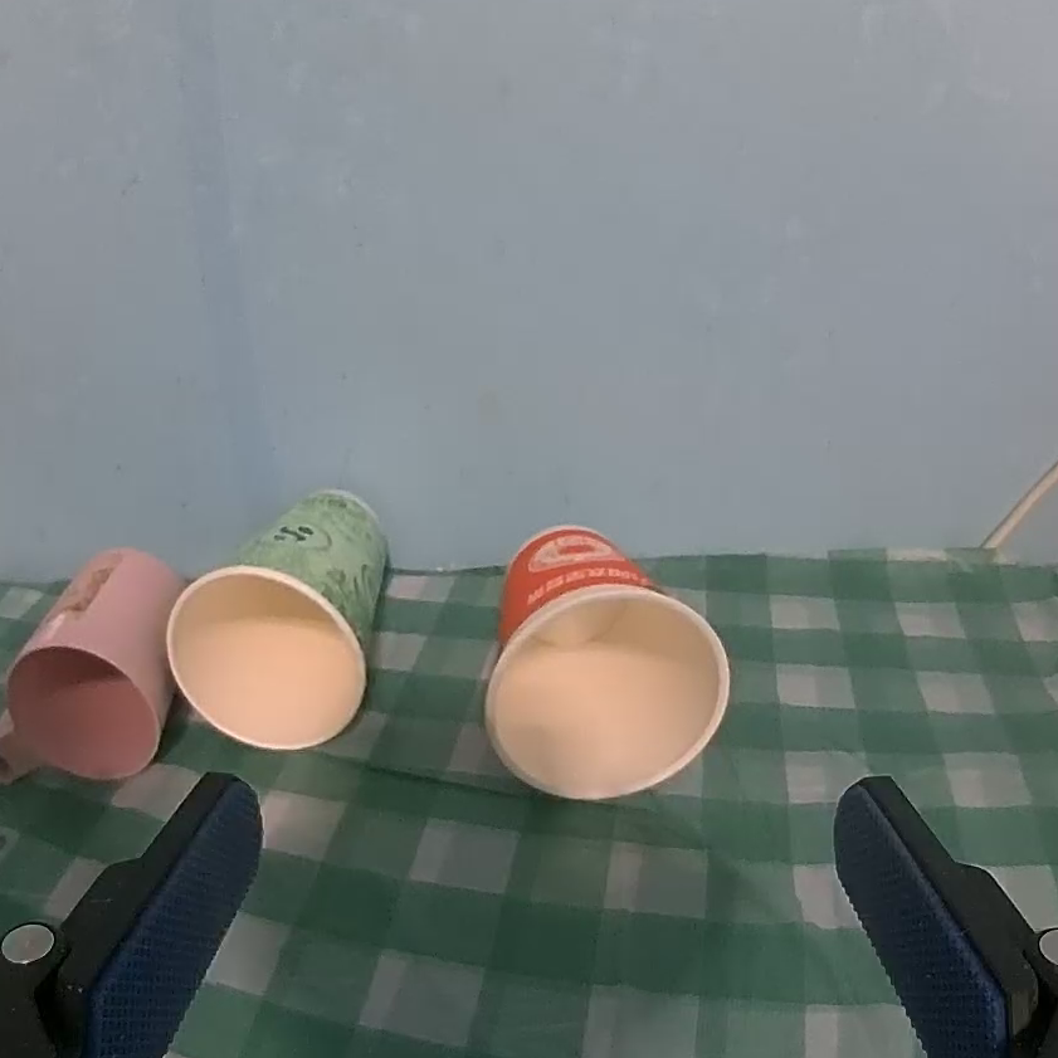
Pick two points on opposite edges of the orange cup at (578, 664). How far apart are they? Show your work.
True size ≈ 8.6 cm
Edge pixels: (497, 650), (729, 690)
Size in the image = sqrt((729 - 497)^2 + (690 - 650)^2) = 235 px
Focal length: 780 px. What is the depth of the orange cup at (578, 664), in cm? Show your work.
Distance from the camera = focal length * true size / size in the image = 780 * 8.6 / 235 = 28.5 cm
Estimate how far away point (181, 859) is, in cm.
8.4
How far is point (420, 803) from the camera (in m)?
0.291
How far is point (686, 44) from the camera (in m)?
0.290
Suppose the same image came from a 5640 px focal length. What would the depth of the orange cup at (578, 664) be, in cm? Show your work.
Distance from the camera = focal length * true size / size in the image = 5640 * 8.6 / 235 = 206.4 cm
